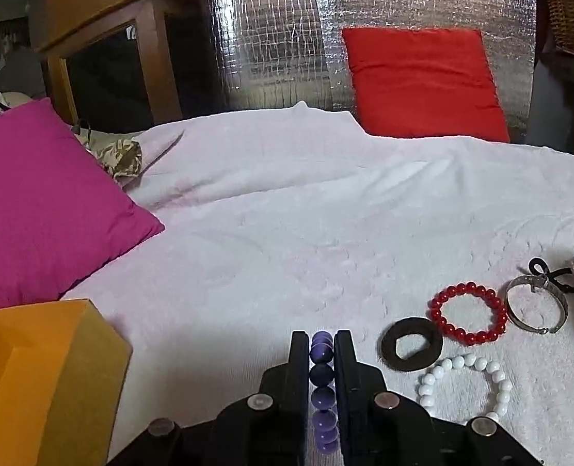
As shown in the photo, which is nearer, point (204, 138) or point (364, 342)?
point (364, 342)

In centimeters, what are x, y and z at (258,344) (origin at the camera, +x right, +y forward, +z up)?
(-2.2, 22.6, -8.2)

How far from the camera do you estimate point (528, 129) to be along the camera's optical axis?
799mm

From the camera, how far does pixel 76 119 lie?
766 millimetres

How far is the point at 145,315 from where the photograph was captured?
270 millimetres

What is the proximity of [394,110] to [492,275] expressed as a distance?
1.800 feet

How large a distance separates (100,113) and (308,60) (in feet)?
2.057

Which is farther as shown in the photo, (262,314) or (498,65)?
(498,65)

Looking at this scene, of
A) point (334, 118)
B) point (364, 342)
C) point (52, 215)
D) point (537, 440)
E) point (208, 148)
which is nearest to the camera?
point (537, 440)

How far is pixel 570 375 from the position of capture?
0.139 m

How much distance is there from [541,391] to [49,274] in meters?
0.485

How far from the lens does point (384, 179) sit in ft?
1.418

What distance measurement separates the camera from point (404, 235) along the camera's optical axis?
309 mm

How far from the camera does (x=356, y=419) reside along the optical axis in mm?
67

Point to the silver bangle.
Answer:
[537,304]

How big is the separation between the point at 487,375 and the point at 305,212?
0.899ft

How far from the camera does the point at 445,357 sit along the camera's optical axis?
7.50 inches

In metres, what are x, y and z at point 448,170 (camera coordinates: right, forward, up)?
(0.245, 0.436, 0.100)
